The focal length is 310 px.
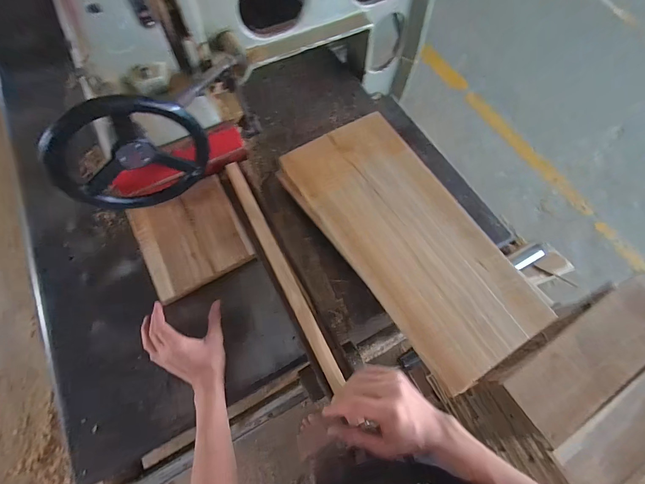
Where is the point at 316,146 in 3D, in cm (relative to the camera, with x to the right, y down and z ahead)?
(-1.3, -19.6, 63.5)

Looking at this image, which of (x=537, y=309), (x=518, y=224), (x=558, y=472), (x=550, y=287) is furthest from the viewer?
(x=518, y=224)

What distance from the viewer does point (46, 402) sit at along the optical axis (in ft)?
1.758

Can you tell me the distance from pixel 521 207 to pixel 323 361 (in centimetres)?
159.3

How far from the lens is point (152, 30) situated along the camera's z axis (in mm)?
503

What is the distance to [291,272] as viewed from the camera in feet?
1.842

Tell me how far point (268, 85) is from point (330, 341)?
2.114 feet

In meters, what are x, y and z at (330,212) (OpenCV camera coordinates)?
(0.015, -0.057, 0.594)

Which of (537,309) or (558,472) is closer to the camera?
(537,309)

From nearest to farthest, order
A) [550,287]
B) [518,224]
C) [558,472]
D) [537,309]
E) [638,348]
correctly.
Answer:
[537,309], [558,472], [638,348], [550,287], [518,224]

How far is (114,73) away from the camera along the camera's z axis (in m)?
0.529

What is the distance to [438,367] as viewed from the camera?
19.21 inches

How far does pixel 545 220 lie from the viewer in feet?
5.284

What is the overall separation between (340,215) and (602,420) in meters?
0.733

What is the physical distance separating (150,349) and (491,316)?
56.6 cm

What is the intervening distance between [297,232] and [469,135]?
160.2 centimetres

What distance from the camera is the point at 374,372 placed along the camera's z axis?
422 millimetres

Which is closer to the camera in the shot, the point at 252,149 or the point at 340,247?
the point at 340,247

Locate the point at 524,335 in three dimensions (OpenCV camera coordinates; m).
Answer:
(0.327, 0.151, 0.503)

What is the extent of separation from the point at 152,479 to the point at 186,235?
43.5 cm

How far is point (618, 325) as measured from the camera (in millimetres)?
777

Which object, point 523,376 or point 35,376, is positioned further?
point 523,376

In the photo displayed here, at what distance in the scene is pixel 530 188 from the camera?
165.2 cm
